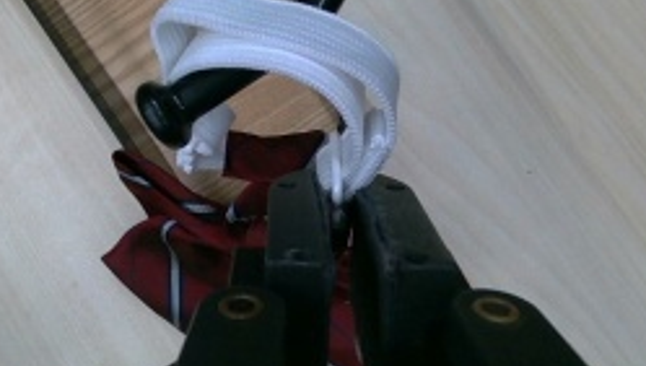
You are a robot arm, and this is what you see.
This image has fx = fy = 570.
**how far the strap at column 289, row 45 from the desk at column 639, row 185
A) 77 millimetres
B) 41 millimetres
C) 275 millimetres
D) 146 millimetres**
C

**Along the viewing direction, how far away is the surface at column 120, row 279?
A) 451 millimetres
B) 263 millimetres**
B

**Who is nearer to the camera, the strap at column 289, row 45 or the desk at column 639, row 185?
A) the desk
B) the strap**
B

